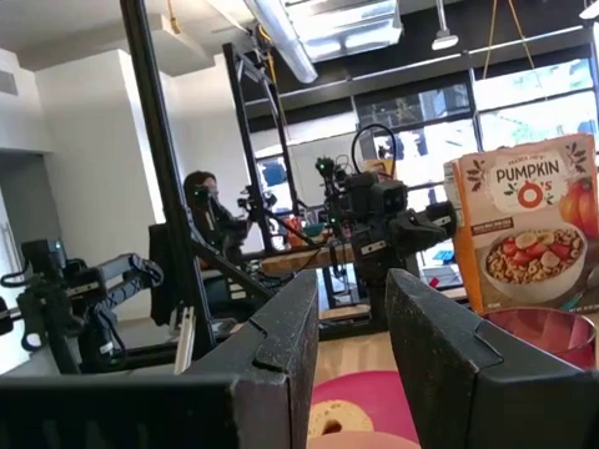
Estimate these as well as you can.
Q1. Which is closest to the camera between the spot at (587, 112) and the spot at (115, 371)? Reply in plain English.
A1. It looks like the spot at (115, 371) is nearer.

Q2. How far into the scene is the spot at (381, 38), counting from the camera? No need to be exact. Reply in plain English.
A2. It's about 4.2 meters away.

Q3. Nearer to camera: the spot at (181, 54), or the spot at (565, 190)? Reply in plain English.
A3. The closer one is the spot at (565, 190).

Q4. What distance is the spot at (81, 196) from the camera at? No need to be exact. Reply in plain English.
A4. About 4.2 meters.

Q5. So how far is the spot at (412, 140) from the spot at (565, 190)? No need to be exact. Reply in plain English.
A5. They're about 4.2 meters apart.

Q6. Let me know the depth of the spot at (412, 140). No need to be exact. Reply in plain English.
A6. I'd estimate 4.6 meters.

